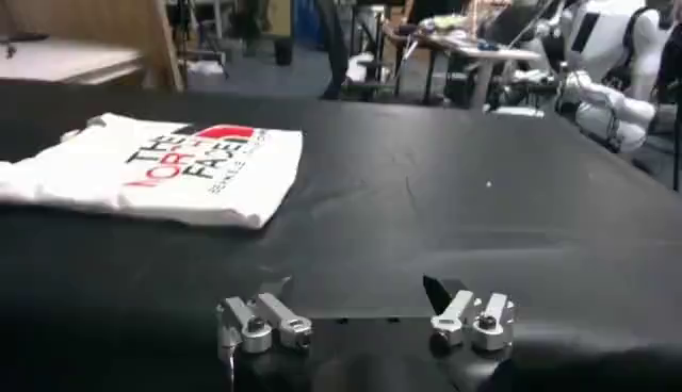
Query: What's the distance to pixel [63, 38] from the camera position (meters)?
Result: Its depth is about 1.380m.
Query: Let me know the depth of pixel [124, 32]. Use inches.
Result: Roughly 53.8in.
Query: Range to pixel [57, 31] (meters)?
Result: Looks like 1.371m.
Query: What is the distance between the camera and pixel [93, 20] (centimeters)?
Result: 136.0cm from the camera.
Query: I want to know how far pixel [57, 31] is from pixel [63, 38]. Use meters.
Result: That's roughly 0.032m.
